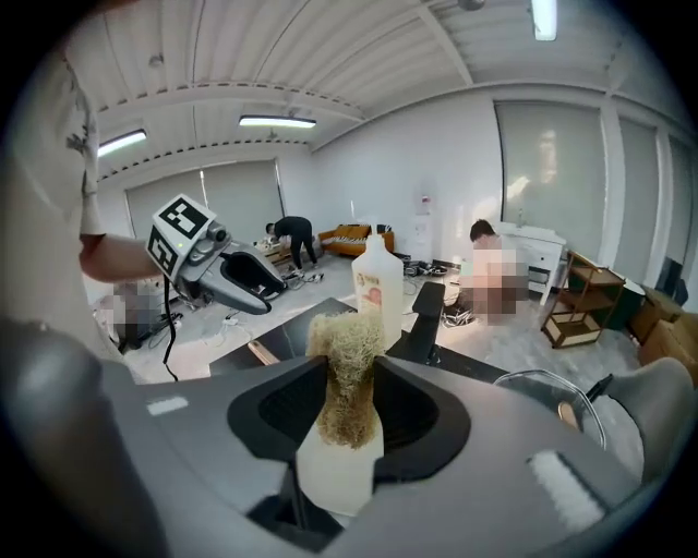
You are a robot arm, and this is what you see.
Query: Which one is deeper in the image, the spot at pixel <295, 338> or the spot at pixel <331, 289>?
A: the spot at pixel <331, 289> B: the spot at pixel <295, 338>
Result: A: the spot at pixel <331, 289>
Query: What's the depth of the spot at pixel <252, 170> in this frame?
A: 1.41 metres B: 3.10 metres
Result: B: 3.10 metres
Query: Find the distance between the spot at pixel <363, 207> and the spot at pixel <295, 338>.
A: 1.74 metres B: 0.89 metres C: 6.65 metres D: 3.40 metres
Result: D: 3.40 metres
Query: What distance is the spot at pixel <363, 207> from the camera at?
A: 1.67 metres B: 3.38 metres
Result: B: 3.38 metres
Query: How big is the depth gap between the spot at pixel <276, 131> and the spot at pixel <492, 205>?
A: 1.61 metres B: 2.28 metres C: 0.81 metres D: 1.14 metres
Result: C: 0.81 metres
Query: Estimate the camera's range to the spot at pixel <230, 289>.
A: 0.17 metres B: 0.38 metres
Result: A: 0.17 metres
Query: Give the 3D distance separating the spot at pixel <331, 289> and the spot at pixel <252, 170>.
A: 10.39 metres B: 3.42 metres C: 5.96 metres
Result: B: 3.42 metres
